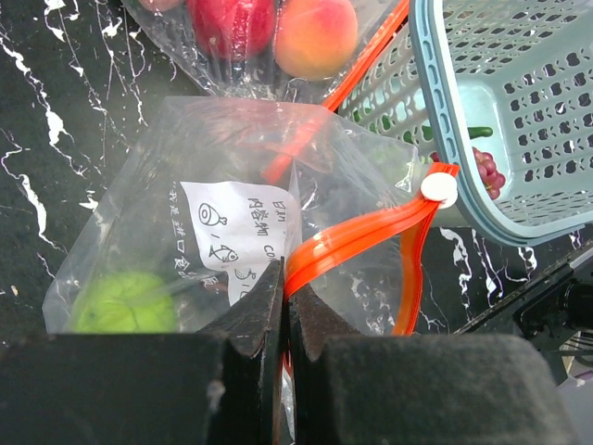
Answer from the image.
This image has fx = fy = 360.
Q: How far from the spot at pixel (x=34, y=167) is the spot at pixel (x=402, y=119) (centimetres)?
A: 29.5 cm
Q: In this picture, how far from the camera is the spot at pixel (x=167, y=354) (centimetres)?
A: 3.3 cm
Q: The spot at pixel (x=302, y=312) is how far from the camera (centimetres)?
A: 9.3 cm
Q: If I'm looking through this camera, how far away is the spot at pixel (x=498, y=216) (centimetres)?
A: 21.8 cm
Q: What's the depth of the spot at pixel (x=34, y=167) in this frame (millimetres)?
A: 288 mm
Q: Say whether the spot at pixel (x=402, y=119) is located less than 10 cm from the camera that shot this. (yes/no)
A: no
